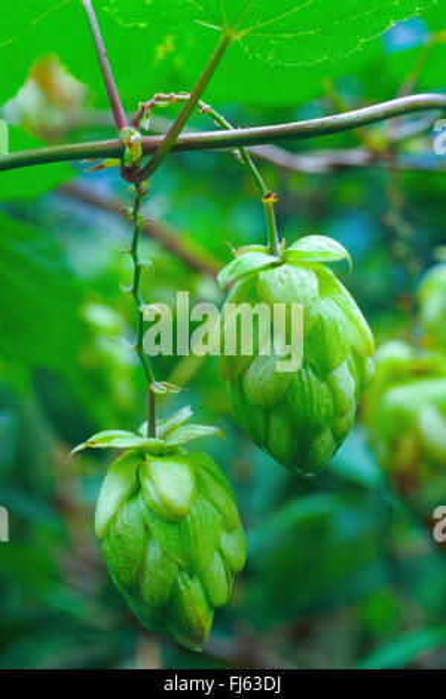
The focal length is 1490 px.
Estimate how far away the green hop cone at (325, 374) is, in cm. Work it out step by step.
Endpoints: (265, 248), (304, 475)
Physical size: about 3.8 cm
Size in pixels = sqrt((304 - 265)^2 + (475 - 248)^2) = 230 px
Distance = focal length * physical size / size in pixels = 1490 * 3.8 / 230 = 24.6 cm
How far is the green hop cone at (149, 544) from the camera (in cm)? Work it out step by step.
Endpoints: (141, 426), (199, 651)
Physical size: about 3.9 cm
Size in pixels = sqrt((199 - 141)^2 + (651 - 426)^2) = 232 px
Distance = focal length * physical size / size in pixels = 1490 * 3.9 / 232 = 25.0 cm
